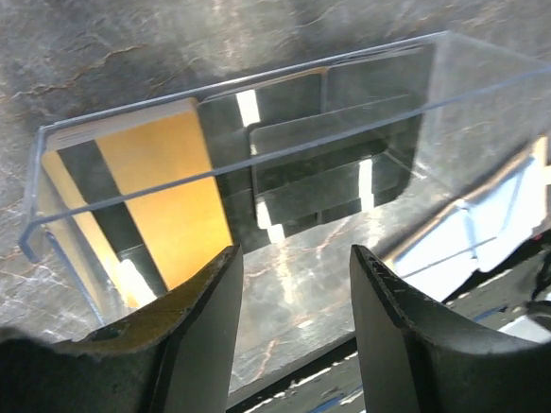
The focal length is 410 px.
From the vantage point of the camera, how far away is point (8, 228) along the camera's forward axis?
0.557ft

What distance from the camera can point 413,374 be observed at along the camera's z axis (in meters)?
0.07

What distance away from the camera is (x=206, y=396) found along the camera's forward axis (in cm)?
8.9

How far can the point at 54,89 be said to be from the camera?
148 mm

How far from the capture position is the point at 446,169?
0.26 m

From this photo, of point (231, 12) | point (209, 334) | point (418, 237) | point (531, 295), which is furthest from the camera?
point (531, 295)

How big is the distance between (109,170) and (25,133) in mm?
30

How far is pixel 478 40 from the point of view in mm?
212

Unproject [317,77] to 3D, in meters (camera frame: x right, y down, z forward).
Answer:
(0.019, -0.059, 0.187)

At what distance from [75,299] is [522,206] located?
327 mm

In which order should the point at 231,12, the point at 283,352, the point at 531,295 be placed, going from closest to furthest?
the point at 231,12 < the point at 283,352 < the point at 531,295

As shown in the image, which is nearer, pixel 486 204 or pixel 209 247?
pixel 209 247

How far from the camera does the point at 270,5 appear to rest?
6.31 inches

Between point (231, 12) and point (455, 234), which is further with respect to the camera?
point (455, 234)

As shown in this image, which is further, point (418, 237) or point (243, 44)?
point (418, 237)

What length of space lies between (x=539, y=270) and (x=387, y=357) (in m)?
0.43

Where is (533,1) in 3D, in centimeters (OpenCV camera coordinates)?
(14.1, -11.2, 21.2)

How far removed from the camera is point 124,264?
18.7 cm

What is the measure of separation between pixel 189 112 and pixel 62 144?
0.157 feet

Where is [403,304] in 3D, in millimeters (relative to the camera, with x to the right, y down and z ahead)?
(28, 22, 89)

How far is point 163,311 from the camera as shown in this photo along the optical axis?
3.50 inches

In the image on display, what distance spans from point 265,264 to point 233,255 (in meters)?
0.11

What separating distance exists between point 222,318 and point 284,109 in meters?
0.11
